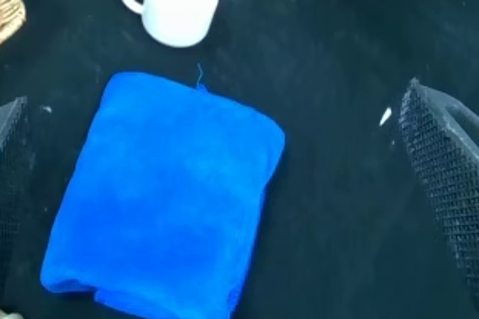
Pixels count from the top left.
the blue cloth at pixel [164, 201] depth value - 291 mm
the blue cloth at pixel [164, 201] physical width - 114 mm
